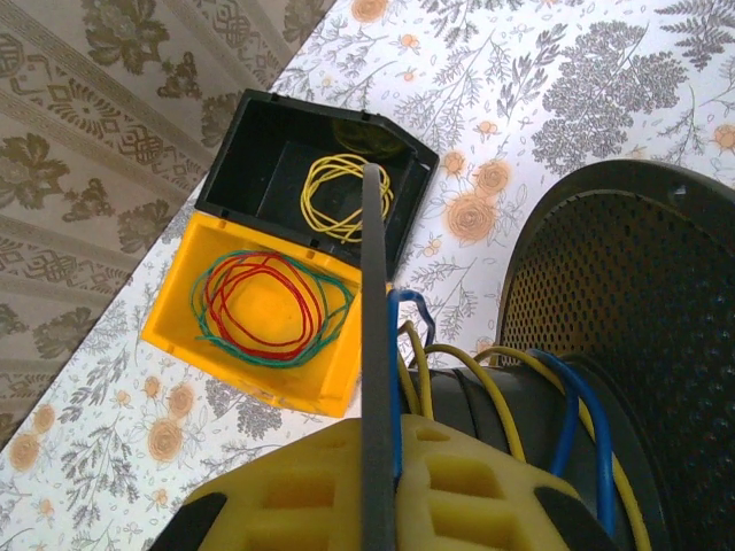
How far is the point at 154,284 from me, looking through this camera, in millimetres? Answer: 484 millimetres
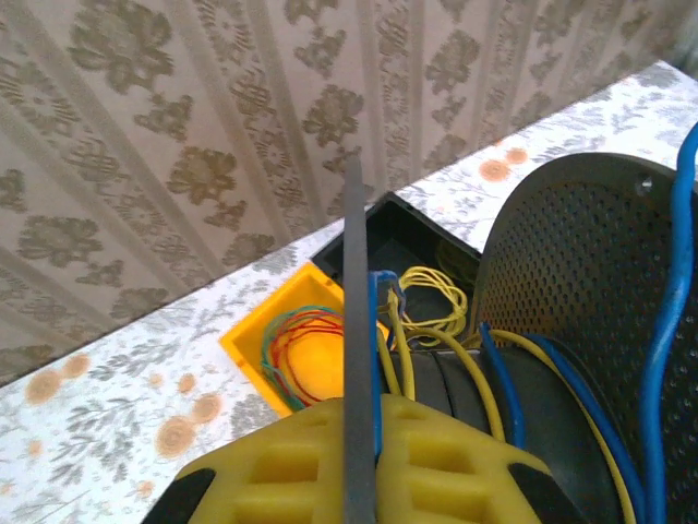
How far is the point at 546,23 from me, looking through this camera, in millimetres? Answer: 469 millimetres
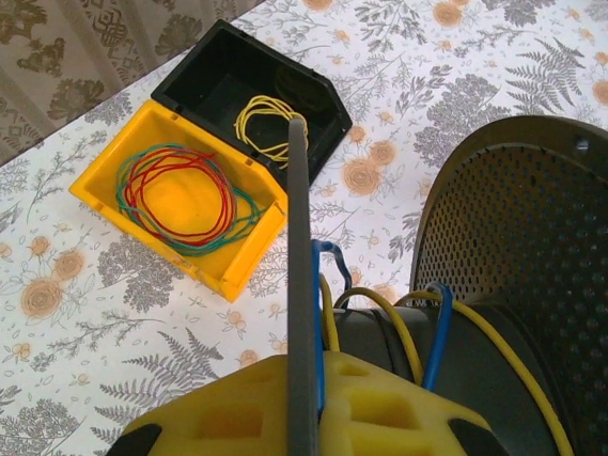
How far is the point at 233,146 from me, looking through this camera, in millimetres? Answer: 401 millimetres
